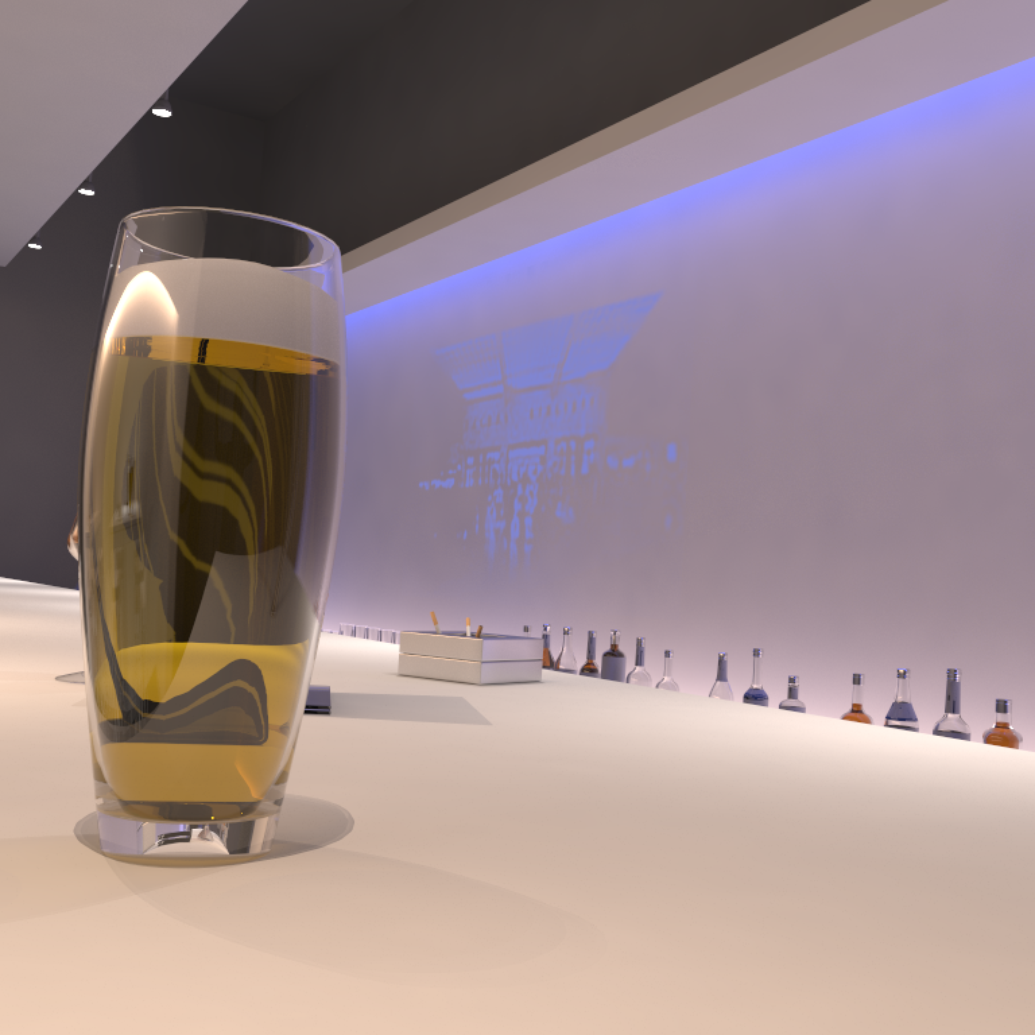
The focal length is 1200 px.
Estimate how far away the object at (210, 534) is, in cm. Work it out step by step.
Edges: (231, 209), (181, 858)
Actual size ≈ 26.7 cm
Size in the image = sqrt((231 - 181)^2 + (858 - 209)^2) = 651 px
Distance from the camera = focal length * actual size / size in the image = 1200 * 26.7 / 651 = 49.2 cm
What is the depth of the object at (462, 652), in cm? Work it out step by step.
Edges: (399, 651), (542, 657)
Actual size ≈ 16.7 cm
Size in the image = sqrt((542 - 399)^2 + (657 - 651)^2) = 143 px
Distance from the camera = focal length * actual size / size in the image = 1200 * 16.7 / 143 = 140.1 cm
